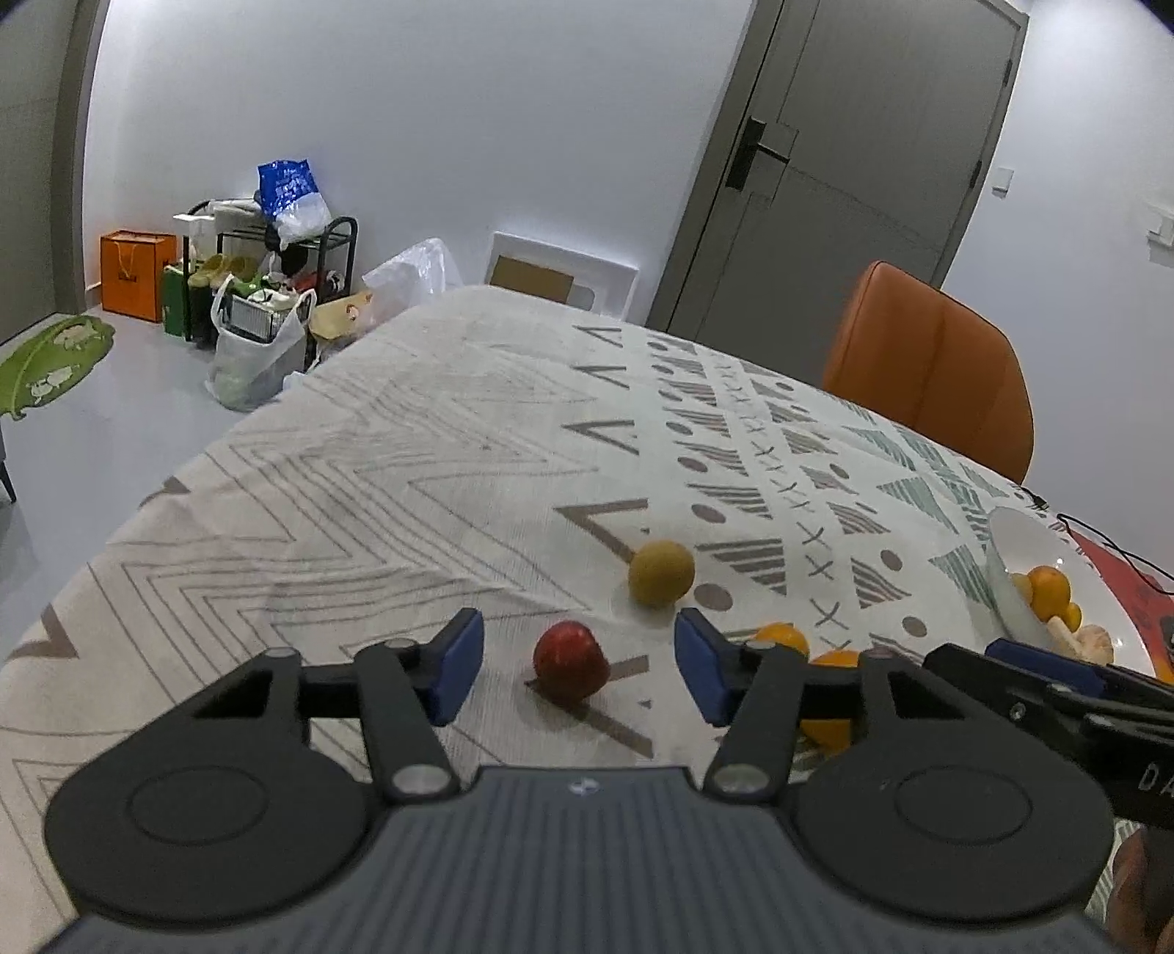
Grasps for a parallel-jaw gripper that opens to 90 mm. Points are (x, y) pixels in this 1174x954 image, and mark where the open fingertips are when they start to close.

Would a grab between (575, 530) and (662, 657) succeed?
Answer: No

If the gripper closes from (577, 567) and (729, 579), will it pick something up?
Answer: Yes

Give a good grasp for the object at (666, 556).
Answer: [[611, 535], [709, 627]]

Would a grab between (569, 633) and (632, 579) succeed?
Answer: No

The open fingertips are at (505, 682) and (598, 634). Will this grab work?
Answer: Yes

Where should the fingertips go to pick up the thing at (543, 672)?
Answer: [[518, 701], [605, 641]]

